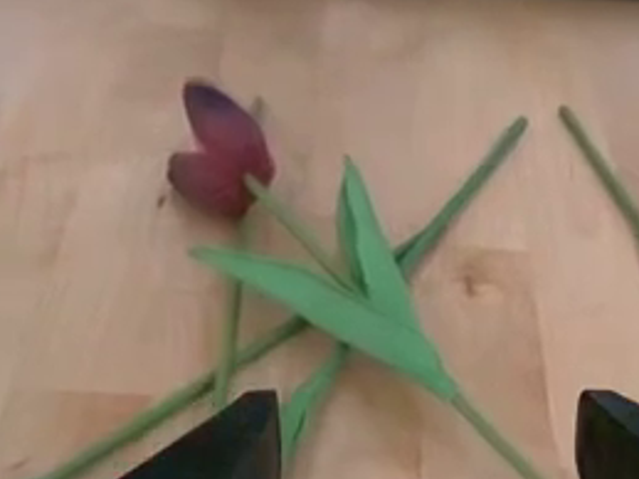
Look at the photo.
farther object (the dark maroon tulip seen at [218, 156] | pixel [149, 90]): Pixel [149, 90].
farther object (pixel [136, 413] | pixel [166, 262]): Pixel [166, 262].
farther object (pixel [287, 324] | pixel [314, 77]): Pixel [314, 77].
